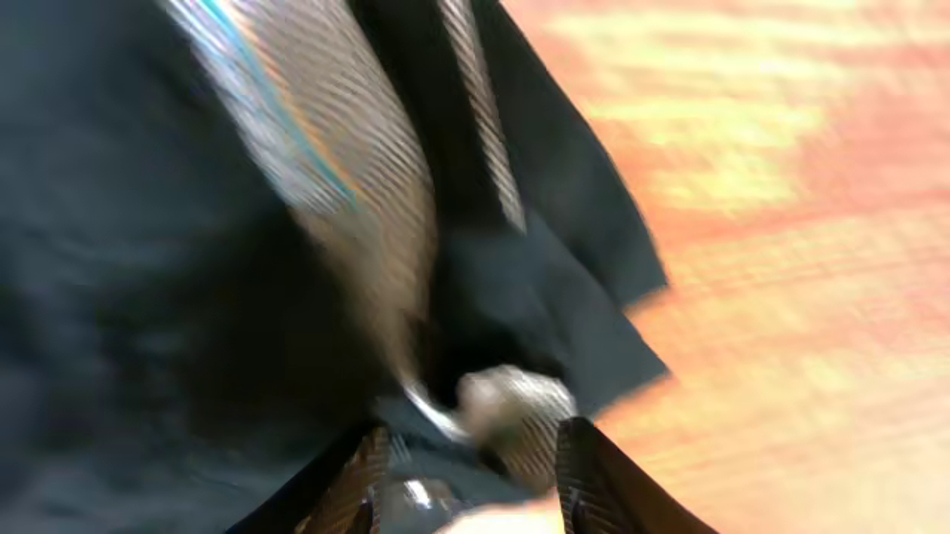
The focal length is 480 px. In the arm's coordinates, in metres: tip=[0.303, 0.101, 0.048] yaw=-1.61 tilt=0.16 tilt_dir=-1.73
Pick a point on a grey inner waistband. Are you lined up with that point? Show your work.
Grey inner waistband: pixel (342, 177)
Going straight down, the gripper lands at: (442, 306)
Offset right in the image ≈ -0.025 m
Offset up in the image ≈ 0.039 m
Image right, in the arm's axes = (cos(yaw), sin(yaw)) = (cos(-1.61), sin(-1.61)) = (-0.039, -0.999)
Image up, in the arm's axes = (-sin(yaw), cos(yaw)) = (0.999, -0.039)
Move = offset right * image right + offset up * image up = -0.025 * (-0.039, -0.999) + 0.039 * (0.999, -0.039) = (0.040, 0.023) m
New position = tip + move = (0.303, 0.101) + (0.040, 0.023) = (0.343, 0.124) m
Distance to move = sqrt(0.040^2 + 0.023^2) = 0.046 m
Lined up (within 0.02 m)? 0.046 >= 0.02, so no
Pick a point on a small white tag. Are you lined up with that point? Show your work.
Small white tag: pixel (511, 401)
Going straight down, the gripper lands at: (442, 306)
Offset right in the image ≈ 0.019 m
Offset up in the image ≈ -0.029 m
Image right, in the arm's axes = (cos(yaw), sin(yaw)) = (cos(-1.61), sin(-1.61)) = (-0.039, -0.999)
Image up, in the arm's axes = (-sin(yaw), cos(yaw)) = (0.999, -0.039)
Move = offset right * image right + offset up * image up = 0.019 * (-0.039, -0.999) + (-0.029) * (0.999, -0.039) = (-0.030, -0.018) m
New position = tip + move = (0.303, 0.101) + (-0.030, -0.018) = (0.273, 0.083) m
Distance to move = sqrt((-0.030)^2 + (-0.018)^2) = 0.035 m
Lined up (within 0.02 m)? 0.035 >= 0.02, so no
